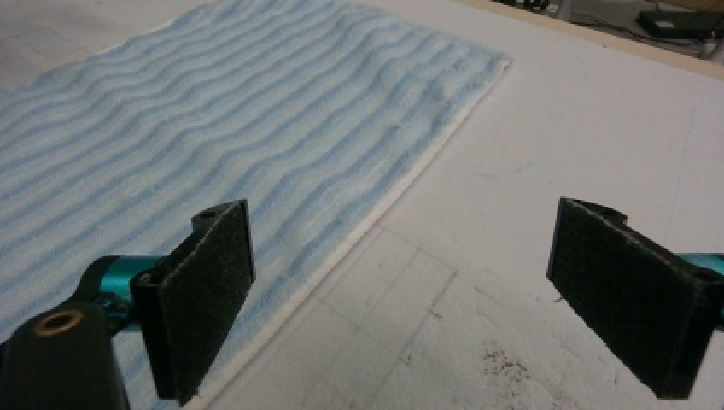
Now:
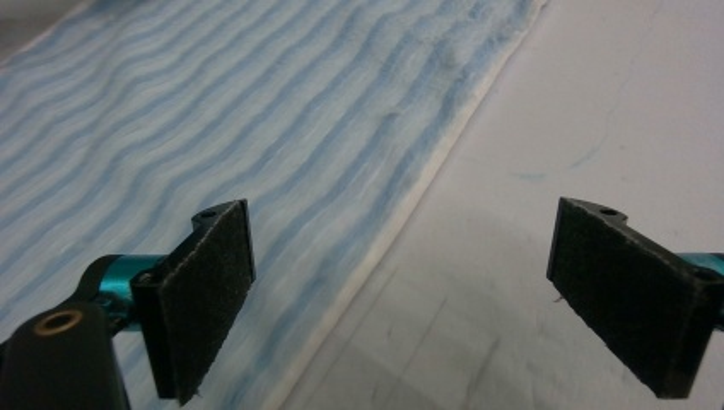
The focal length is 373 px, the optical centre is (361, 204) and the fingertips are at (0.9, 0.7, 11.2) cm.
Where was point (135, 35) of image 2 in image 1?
[193, 53]
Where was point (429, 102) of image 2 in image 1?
[423, 122]
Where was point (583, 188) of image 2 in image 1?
[522, 187]
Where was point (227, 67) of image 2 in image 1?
[269, 83]
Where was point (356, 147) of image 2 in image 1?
[366, 146]
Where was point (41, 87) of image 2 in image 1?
[113, 79]
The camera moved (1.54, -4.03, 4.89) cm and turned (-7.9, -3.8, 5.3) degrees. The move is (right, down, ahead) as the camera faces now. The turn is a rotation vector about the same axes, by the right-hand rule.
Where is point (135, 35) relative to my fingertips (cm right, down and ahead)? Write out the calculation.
Match in image 1: (193, 53)
Lens distortion: small
Corrected for the turn = (193, 53) rotated by (7.9, 3.8, -5.3) degrees = (196, 11)
Shift in x = 196 - 135 = 61 px
Pixels from centre = 196 - 361 = -165 px
Depth = (focal length * move right - pixels from centre * move ahead) / shift = (373 * 1.54 - (-165) * 4.89) / 61 = (574.42 - (-806.85)) / 61 = 1381.27 / 61 = 22.6 cm
Right of the camera ~ -13.9 cm
Down from the camera ~ -10.4 cm
Offset = (right, down, depth) - fingertips = (-13.9, -10.4, 22.6) - (0.9, 0.7, 11.2) = (-14.8, -11.1, 11.4) cm
Is that point where the fingertips would close? no
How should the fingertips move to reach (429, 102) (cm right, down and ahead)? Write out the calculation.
Match in image 1: (423, 122)
Lens distortion: small
Corrected for the turn = (423, 122) rotated by (7.9, 3.8, -5.3) degrees = (441, 58)
Shift in y = 58 - 102 = -44 px
Pixels from centre = 58 - 204 = -146 px
Depth = (focal length * move down - pixels from centre * move ahead) / shift = (373 * (-4.03) - (-146) * 4.89) / (-44) = (-1503.19 - (-713.94)) / (-44) = -789.25 / (-44) = 17.9 cm
Right of the camera = (x - centre x) * depth / focal length = (429 - 361) * 17.9 / 373 = 3.3 cm
Down from the camera = (y - centre y) * depth / focal length = (102 - 204) * 17.9 / 373 = -4.9 cm
Offset = (right, down, depth) - fingertips = (3.3, -4.9, 17.9) - (0.9, 0.7, 11.2) = (2.4, -5.6, 6.7) cm
Is that point where the fingertips would close? no
